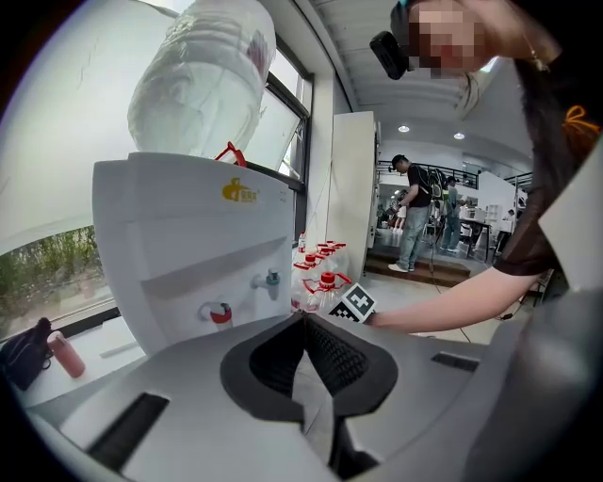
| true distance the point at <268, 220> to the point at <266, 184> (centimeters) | 5.7 |
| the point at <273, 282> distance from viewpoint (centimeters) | 23.9 |
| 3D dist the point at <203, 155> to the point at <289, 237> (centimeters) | 22.0 |
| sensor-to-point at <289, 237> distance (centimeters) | 30.5 |
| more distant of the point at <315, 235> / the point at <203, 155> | point at <315, 235> |
